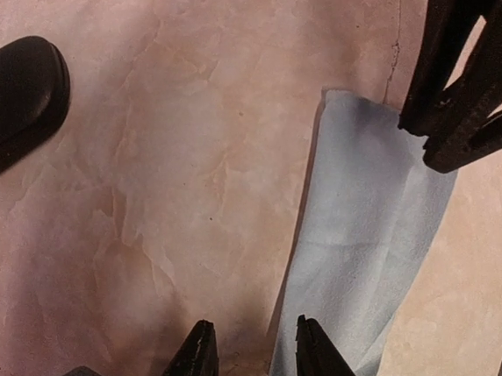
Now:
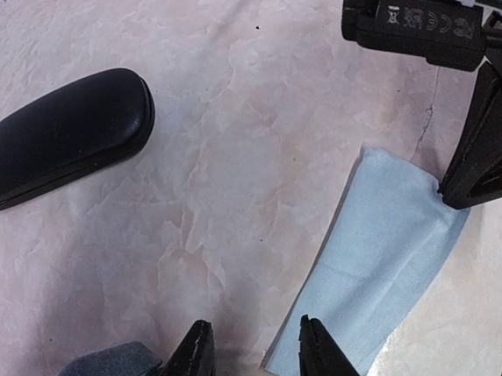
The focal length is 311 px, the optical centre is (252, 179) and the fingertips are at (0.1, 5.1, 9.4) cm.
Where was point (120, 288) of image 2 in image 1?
[57, 299]
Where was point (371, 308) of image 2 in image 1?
[373, 283]
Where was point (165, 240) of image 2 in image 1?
[97, 234]
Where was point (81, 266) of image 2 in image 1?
[12, 278]
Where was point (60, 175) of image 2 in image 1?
out of view
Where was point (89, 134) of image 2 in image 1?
out of view
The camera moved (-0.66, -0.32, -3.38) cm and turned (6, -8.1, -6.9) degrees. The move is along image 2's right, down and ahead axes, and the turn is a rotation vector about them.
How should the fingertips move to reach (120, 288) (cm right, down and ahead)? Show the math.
Same point in image 1: (57, 299)
Lens distortion: too large to triangulate
Depth ~ 15.9 cm
Right of the camera ~ -7.6 cm
Down from the camera ~ 6.3 cm
Offset = (right, down, depth) - fingertips = (-7.6, 6.3, 15.9) - (0.1, 5.1, 9.4) = (-7.7, 1.2, 6.5) cm
Is that point where the fingertips would close? no
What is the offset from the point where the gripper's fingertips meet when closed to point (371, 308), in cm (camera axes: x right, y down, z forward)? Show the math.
Same point in image 1: (373, 283)
Lens distortion: too large to triangulate
Depth ~ 14.6 cm
Right of the camera ~ 6.3 cm
Down from the camera ~ 6.8 cm
Offset = (right, down, depth) - fingertips = (6.3, 6.8, 14.6) - (0.1, 5.1, 9.4) = (6.2, 1.7, 5.2) cm
Is that point where the fingertips would close? no
